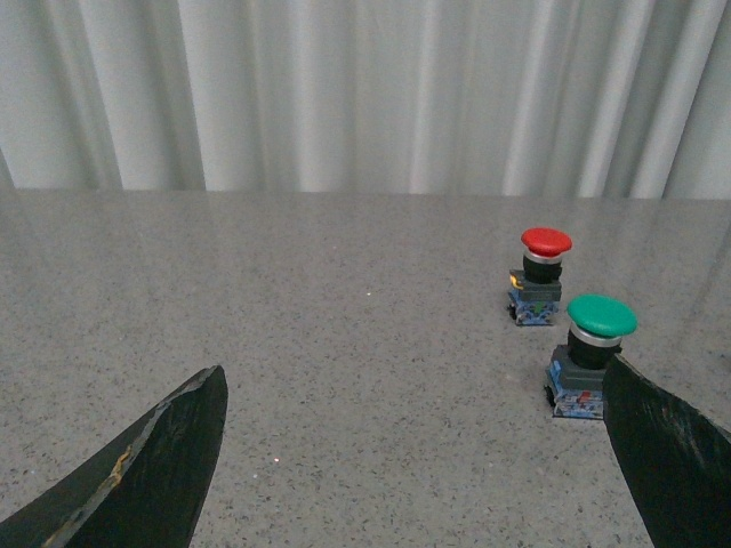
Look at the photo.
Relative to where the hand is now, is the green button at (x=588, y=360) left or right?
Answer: Right
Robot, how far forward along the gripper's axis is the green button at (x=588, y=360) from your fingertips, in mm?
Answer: ~136 mm
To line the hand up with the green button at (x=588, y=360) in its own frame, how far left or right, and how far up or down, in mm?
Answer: Right 127 mm; down 109 mm
